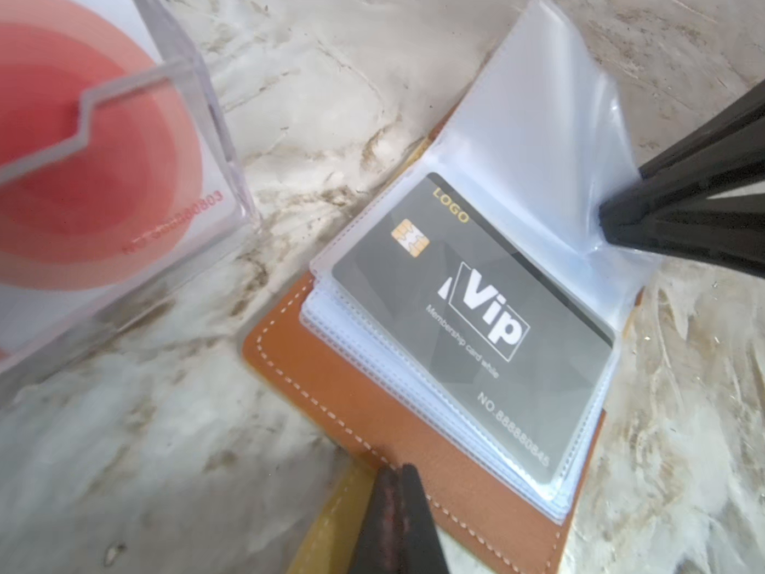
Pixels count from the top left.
- Need to know how long the grey Vip card is before moving on.
A: 5 cm
B: 8 cm
- B
